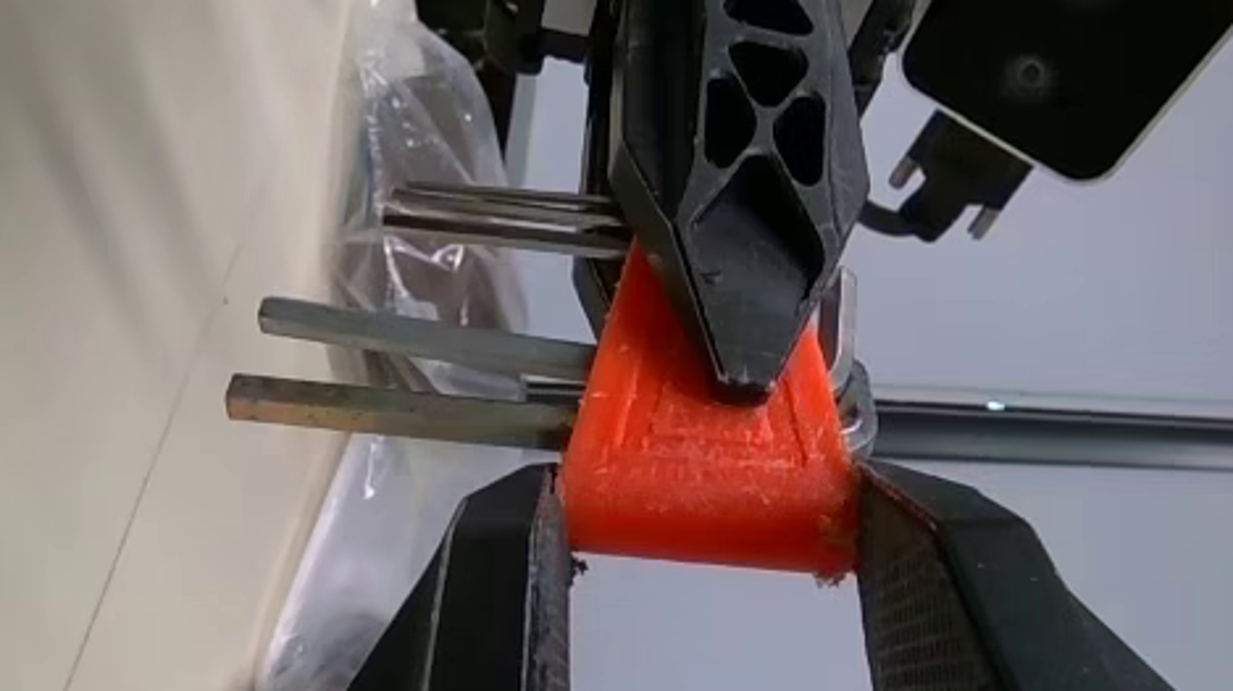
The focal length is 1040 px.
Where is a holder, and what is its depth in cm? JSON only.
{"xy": [700, 455], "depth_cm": 9.8}
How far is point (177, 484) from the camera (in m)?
0.388
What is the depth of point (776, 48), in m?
0.114
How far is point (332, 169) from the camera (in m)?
0.523
